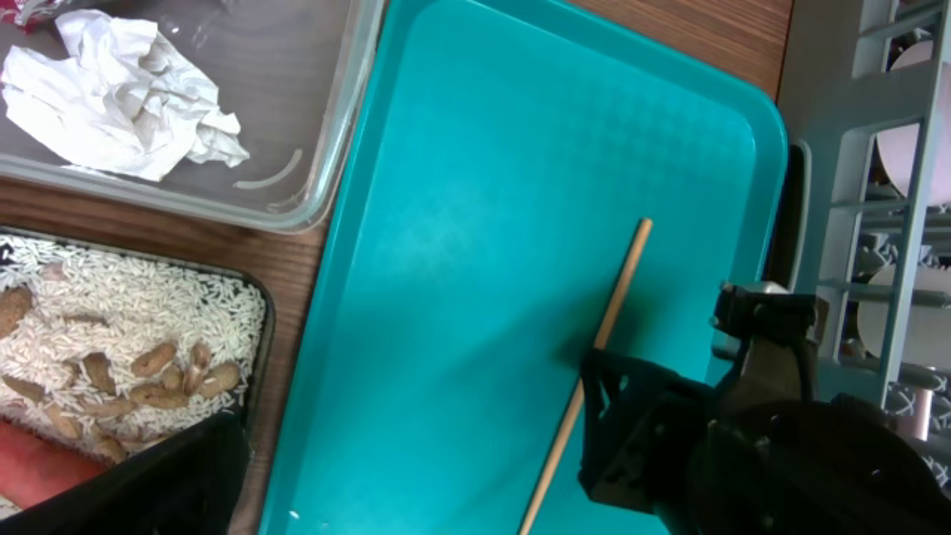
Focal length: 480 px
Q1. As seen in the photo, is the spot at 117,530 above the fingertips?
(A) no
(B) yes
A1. (A) no

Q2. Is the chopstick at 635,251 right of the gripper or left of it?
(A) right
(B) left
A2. (A) right

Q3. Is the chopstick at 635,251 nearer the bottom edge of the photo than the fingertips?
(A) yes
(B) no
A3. (B) no

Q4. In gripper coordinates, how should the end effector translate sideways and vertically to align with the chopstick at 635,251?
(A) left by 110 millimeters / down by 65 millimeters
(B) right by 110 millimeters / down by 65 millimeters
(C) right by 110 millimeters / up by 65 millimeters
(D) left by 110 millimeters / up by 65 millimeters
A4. (B) right by 110 millimeters / down by 65 millimeters

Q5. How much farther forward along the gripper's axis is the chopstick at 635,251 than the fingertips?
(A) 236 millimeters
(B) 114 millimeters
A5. (A) 236 millimeters

